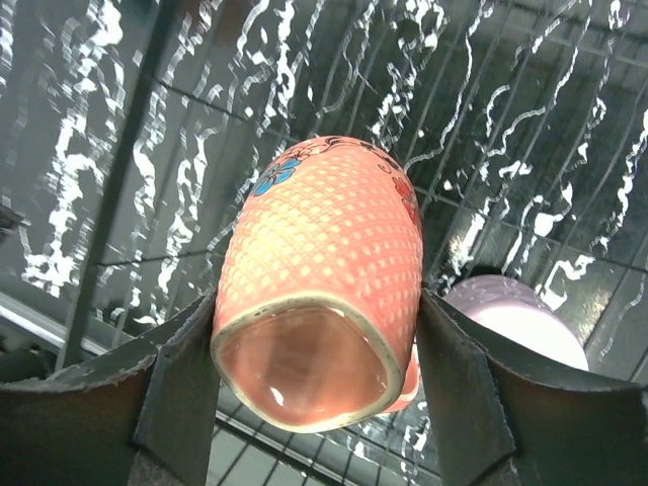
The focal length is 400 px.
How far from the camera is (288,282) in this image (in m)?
0.104

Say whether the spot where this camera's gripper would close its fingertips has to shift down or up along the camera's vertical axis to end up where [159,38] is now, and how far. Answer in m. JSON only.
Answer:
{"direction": "up", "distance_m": 0.132}

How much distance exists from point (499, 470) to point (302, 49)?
0.350 metres

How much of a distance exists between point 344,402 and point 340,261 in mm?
42

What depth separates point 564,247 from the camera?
0.309 metres

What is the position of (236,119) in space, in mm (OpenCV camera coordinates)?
(-84, -117, 364)

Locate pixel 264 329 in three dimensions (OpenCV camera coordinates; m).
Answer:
(-0.017, 0.023, 0.109)

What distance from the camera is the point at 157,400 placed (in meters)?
0.076

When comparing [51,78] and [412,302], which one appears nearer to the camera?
[412,302]

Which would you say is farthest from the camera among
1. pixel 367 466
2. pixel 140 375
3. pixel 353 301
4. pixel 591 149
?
pixel 367 466

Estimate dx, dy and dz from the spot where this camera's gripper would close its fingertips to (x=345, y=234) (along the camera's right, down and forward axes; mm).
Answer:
(7, -23, -33)

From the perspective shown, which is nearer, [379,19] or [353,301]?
[353,301]

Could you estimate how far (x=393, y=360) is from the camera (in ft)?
0.348

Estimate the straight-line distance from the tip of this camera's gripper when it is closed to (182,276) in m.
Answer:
0.282

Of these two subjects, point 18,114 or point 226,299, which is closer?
point 226,299

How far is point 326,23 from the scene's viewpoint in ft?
1.107

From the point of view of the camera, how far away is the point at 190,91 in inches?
14.67

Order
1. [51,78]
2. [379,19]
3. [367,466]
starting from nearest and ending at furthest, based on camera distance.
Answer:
[379,19] → [367,466] → [51,78]

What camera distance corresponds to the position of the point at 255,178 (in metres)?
0.365

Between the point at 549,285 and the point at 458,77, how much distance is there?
0.595 feet

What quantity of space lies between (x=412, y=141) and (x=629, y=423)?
1.004 feet

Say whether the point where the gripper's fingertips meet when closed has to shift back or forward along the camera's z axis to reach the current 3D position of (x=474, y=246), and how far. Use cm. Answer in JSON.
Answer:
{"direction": "forward", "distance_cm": 17.6}

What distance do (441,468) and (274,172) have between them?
114 mm

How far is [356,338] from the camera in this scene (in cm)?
10.6

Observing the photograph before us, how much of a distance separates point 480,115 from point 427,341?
0.828 feet

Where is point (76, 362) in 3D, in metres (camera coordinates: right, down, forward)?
(-0.163, 0.075, 0.253)

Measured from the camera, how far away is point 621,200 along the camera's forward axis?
297 millimetres
